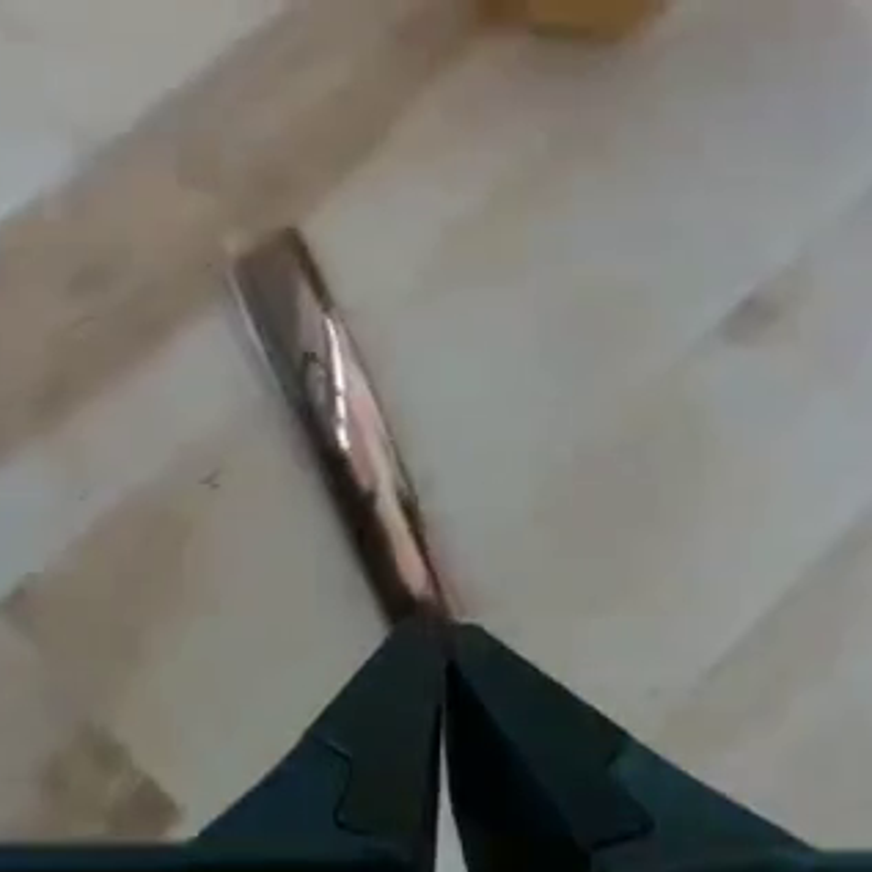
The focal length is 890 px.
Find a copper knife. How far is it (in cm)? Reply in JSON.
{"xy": [350, 452], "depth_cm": 15.4}
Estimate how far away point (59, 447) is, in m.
0.146
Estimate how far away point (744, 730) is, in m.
0.165
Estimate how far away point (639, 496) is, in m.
0.164
